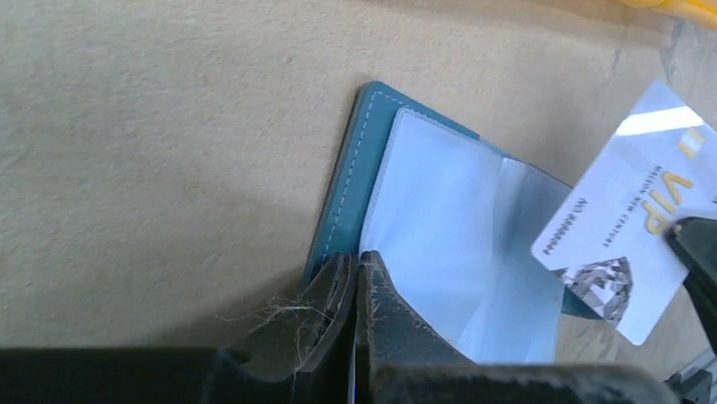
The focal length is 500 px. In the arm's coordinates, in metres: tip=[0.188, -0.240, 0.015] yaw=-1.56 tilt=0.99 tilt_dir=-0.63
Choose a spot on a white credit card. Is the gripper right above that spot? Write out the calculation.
White credit card: pixel (666, 175)
Where the gripper would land: (339, 259)
Offset right in the image ≈ 0.112 m
Offset up in the image ≈ 0.024 m
Image right, in the arm's axes = (cos(yaw), sin(yaw)) = (cos(-1.56), sin(-1.56)) = (0.011, -1.000)
Image up, in the arm's axes = (-sin(yaw), cos(yaw)) = (1.000, 0.011)
Move = offset right × image right + offset up × image up = 0.112 × (0.011, -1.000) + 0.024 × (1.000, 0.011) = (0.025, -0.112) m
Goal = tip + move = (0.188, -0.240) + (0.025, -0.112) = (0.213, -0.352) m
Length of the move = √(0.025² + (-0.112)²) = 0.115 m
Lined up (within 0.02 m)? 0.115 ≥ 0.02, so no
